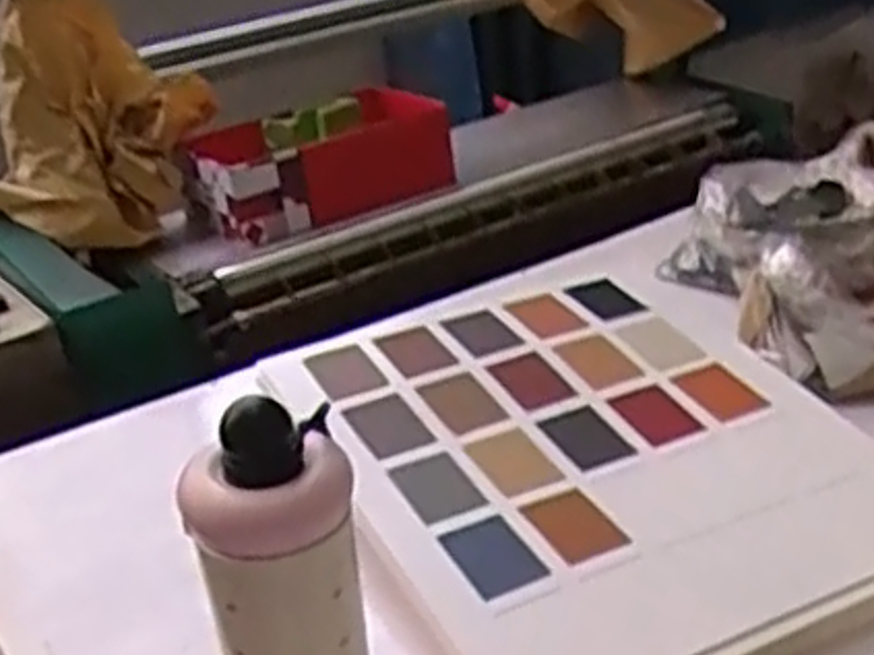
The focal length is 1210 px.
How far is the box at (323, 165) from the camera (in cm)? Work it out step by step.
Edges: (196, 197), (449, 124)
Physical span: about 29.8 cm
Span in pixels = sqrt((449 - 196)^2 + (197 - 124)^2) = 263 px
Distance from the camera = focal length * physical span / span in pixels = 1210 * 29.8 / 263 = 137.1 cm
